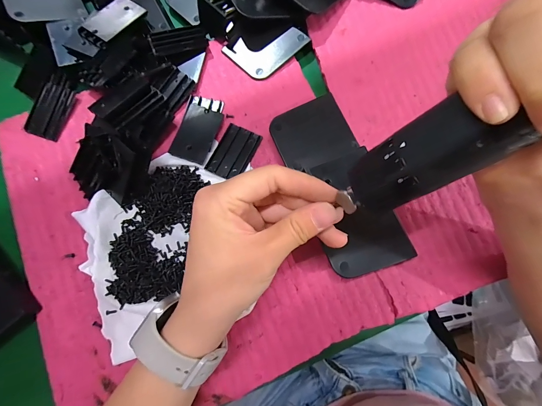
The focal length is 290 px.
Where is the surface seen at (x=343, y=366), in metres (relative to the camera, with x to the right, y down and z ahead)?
(0.094, 0.211, 0.376)

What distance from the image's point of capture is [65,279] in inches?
10.25

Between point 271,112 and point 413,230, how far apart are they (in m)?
0.18

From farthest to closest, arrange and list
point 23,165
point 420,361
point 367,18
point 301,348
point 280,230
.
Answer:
1. point 420,361
2. point 367,18
3. point 23,165
4. point 301,348
5. point 280,230

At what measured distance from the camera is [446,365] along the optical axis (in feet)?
1.39

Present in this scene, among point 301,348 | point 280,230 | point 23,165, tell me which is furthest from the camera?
point 23,165

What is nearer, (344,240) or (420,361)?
(344,240)

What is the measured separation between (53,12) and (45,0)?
0.043 feet

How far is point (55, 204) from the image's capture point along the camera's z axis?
27.3cm

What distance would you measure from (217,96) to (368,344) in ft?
1.25

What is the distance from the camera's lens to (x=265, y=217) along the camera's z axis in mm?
208

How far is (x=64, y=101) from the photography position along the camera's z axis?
0.29 metres

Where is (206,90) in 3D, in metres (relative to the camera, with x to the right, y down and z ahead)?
(-0.065, -0.114, 0.295)

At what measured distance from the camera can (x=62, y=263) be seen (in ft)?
0.86

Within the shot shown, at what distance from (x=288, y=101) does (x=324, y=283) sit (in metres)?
0.18

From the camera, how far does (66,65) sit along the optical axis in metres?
0.28

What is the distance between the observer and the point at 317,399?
1.181 ft

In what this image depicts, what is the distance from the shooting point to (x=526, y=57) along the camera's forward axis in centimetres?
9.2

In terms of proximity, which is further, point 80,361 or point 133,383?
point 80,361

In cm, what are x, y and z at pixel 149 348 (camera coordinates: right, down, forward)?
(-7.4, 8.8, 17.6)

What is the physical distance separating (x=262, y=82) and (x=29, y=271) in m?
0.28

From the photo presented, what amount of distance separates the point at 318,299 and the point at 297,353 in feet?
0.15

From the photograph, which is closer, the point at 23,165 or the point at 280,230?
the point at 280,230
